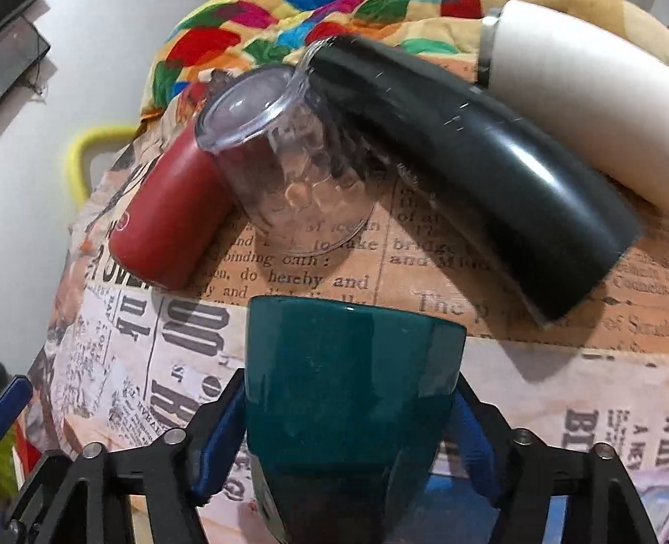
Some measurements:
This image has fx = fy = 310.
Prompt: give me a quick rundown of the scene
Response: A gripper has its jaws around a dark green container over a surface covered in a newspaper print. Behind it are a red cylinder, a clear cup-like piece, a shiny black cylinder and a white cylinder. A multicoloured fabric is bunched up at the back.

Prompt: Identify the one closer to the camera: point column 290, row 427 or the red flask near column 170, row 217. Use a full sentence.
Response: In this photo, of point column 290, row 427 and the red flask near column 170, row 217, the one closer to the camera is point column 290, row 427.

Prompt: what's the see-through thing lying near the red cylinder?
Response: It looks like a clear plastic or glass cup with a dimpled pattern.

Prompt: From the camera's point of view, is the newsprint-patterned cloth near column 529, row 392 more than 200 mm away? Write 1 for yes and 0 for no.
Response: 0

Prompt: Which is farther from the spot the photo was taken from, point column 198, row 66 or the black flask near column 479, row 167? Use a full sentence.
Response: Seen from the camera, of point column 198, row 66 and the black flask near column 479, row 167 the further one is point column 198, row 66.

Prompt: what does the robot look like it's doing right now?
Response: It seems to be gripping or about to pick up a dark green container.

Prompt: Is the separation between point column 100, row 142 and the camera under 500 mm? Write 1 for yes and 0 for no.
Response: 0

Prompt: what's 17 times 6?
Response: It's 102.

